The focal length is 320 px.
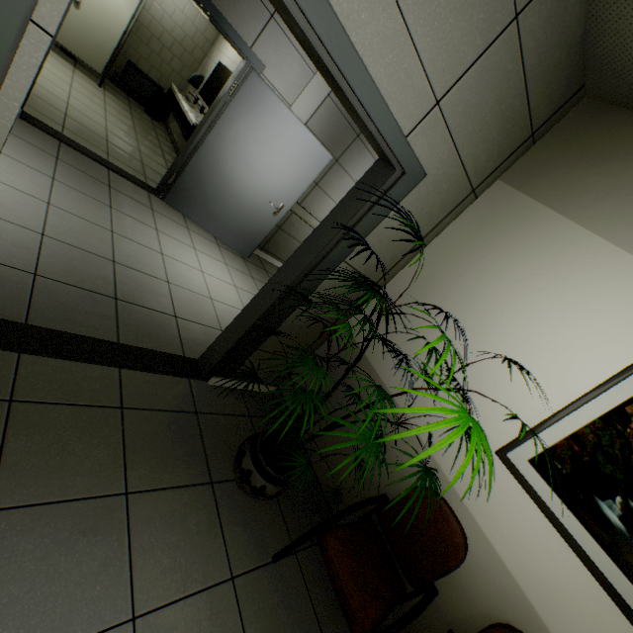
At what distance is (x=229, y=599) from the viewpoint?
5.19 feet

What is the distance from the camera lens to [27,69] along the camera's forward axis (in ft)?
3.33

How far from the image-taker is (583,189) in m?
1.98

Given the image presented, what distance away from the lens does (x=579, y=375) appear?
174cm

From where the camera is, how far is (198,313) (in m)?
3.15

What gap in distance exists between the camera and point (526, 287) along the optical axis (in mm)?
2016

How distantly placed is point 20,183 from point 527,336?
13.2ft

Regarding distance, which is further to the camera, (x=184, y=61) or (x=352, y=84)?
(x=184, y=61)

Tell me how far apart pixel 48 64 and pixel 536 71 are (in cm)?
695

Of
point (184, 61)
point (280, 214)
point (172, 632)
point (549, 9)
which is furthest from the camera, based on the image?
point (184, 61)

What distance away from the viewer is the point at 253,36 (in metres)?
3.68

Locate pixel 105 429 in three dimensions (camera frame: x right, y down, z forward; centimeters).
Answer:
(-116, 62, 173)

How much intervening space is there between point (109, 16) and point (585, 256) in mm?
8166

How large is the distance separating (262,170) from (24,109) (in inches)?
106

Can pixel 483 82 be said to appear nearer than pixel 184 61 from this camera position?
Yes

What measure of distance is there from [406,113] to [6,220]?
278cm

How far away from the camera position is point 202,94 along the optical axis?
6895 mm

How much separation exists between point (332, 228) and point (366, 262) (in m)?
0.42

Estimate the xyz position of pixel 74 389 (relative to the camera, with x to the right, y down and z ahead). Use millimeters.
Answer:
(-1351, 406, 1768)

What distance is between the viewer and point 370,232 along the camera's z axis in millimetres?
2139

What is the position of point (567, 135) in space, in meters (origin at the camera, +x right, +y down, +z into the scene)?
(1.68, -1.22, 2.12)

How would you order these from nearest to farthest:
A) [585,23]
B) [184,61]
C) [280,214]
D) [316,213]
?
[585,23]
[280,214]
[316,213]
[184,61]

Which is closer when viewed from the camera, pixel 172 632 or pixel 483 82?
pixel 172 632
